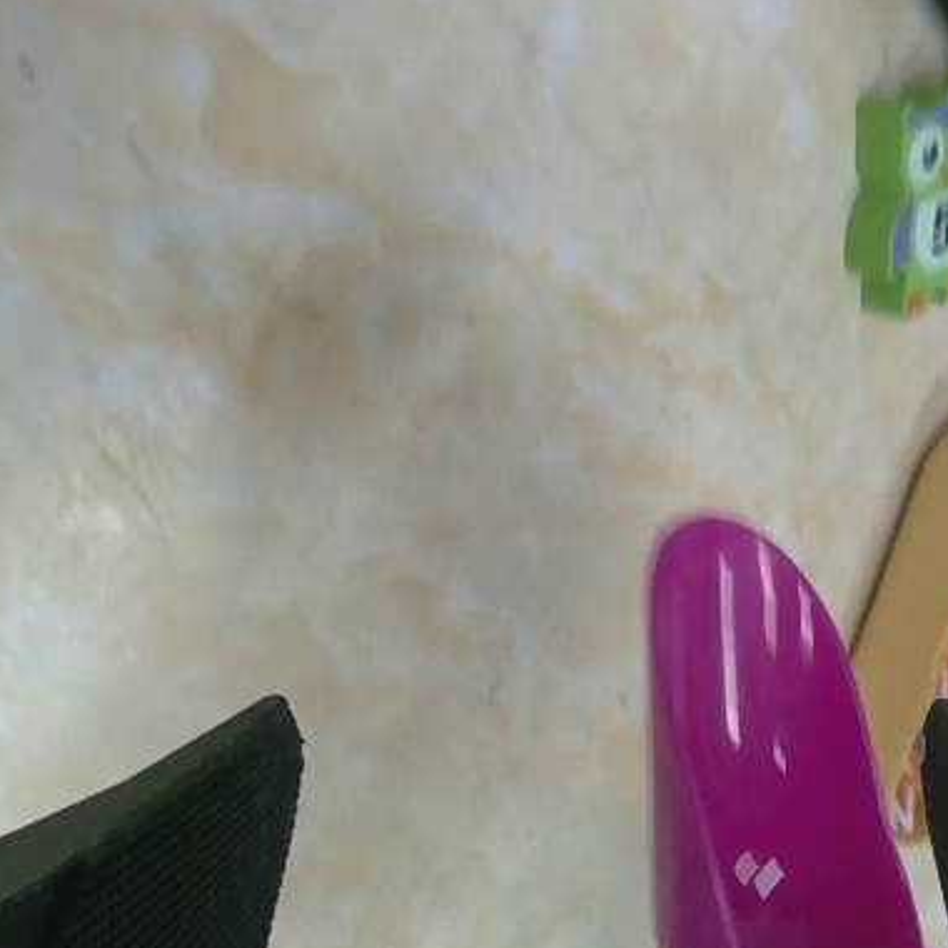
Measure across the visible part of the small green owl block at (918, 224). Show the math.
Physical size ~ 6.9 cm
Edges: (913, 314), (926, 90)
Size in the image = sqrt((926 - 913)**2 + (314 - 90)**2) = 224 px
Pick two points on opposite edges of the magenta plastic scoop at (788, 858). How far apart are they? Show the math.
Physical size ~ 5.2 cm
Edges: (654, 889), (892, 836)
Size in the image = sqrt((892 - 654)**2 + (889 - 836)**2) = 244 px
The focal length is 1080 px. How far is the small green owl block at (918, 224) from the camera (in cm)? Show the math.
Distance from the camera = focal length * physical size / size in the image = 1080 * 6.9 / 224 = 33.3 cm
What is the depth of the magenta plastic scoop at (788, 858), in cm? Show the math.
Distance from the camera = focal length * physical size / size in the image = 1080 * 5.2 / 244 = 23.0 cm
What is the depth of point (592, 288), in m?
0.296
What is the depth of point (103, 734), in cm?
25.5
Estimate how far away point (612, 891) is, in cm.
41.2
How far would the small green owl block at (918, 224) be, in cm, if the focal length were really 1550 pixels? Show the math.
Distance from the camera = focal length * physical size / size in the image = 1550 * 6.9 / 224 = 47.7 cm
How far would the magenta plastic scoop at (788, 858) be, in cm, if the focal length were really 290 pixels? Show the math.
Distance from the camera = focal length * physical size / size in the image = 290 * 5.2 / 244 = 6.2 cm
